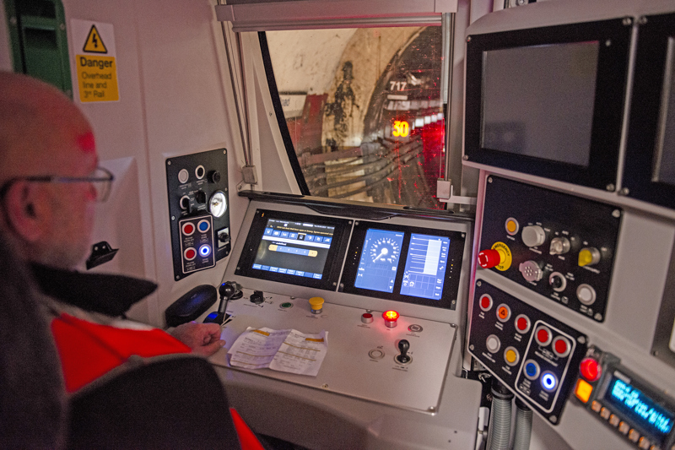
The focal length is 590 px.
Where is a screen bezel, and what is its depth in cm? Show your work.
Location: (601, 101)
Endpoints: (466, 121), (624, 86)
Size in the image = sqrt((624 - 466)**2 + (121 - 86)**2) = 162 px
Actual size ~ 29.4 cm
Distance from the camera = focal length * actual size / size in the image = 590 * 29.4 / 162 = 107.1 cm
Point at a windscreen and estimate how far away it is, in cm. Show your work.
Location: (363, 111)
Endpoints: (307, 29), (430, 207)
Size in the image = sqrt((430 - 307)**2 + (207 - 29)**2) = 216 px
Actual size ~ 74.3 cm
Distance from the camera = focal length * actual size / size in the image = 590 * 74.3 / 216 = 202.9 cm
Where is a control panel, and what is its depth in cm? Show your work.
Location: (353, 348)
Endpoints: (226, 311), (445, 371)
Size in the image = sqrt((445 - 226)**2 + (371 - 311)**2) = 227 px
Actual size ~ 57.3 cm
Distance from the camera = focal length * actual size / size in the image = 590 * 57.3 / 227 = 148.9 cm
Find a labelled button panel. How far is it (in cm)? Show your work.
Location: (553, 242)
Endpoints: (485, 190), (608, 286)
Size in the image = sqrt((608 - 485)**2 + (286 - 190)**2) = 156 px
Actual size ~ 32.1 cm
Distance from the camera = focal length * actual size / size in the image = 590 * 32.1 / 156 = 121.4 cm
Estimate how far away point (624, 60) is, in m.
1.00
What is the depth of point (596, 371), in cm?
112.2
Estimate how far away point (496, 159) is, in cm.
127.6
